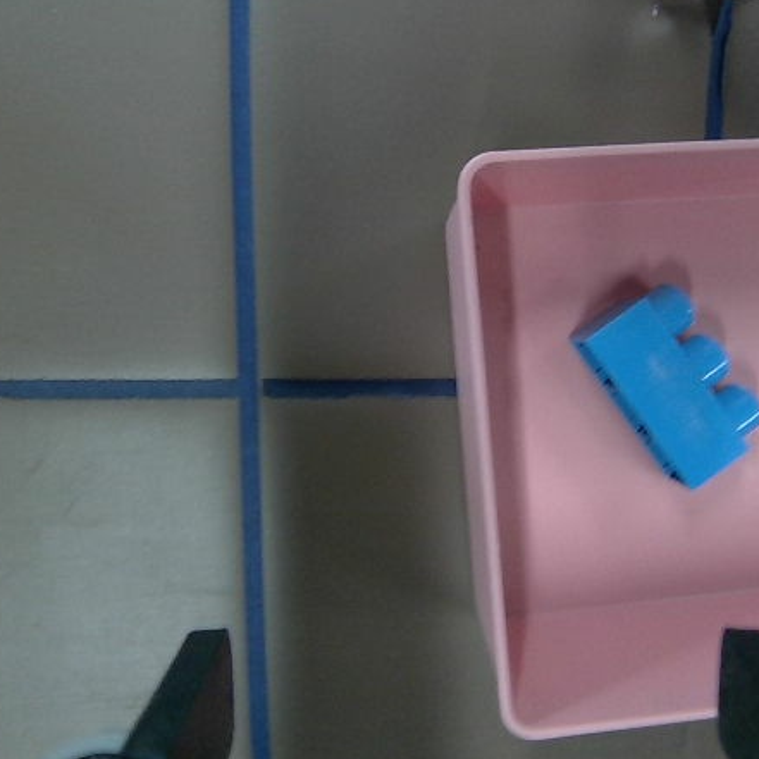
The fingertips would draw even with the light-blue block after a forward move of 23.8 centimeters.
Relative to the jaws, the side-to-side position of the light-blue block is 10.5 centimeters right.
